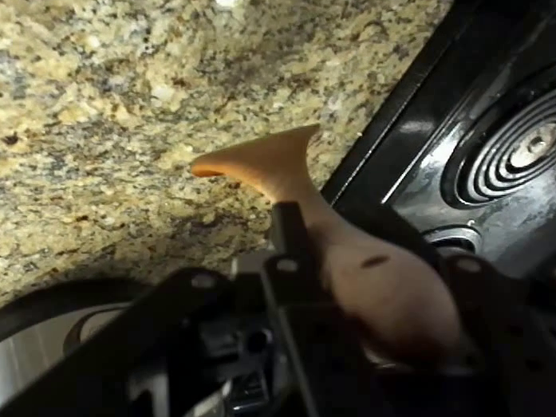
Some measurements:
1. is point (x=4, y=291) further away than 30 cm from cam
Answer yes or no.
Yes
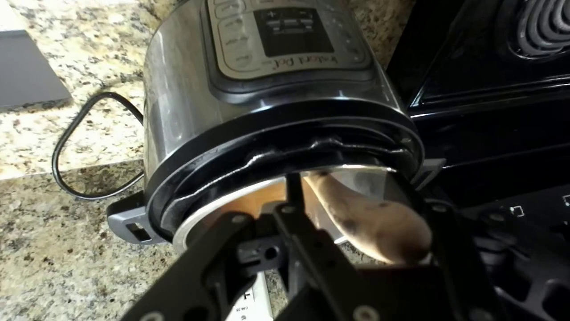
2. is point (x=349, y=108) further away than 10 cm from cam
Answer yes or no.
Yes
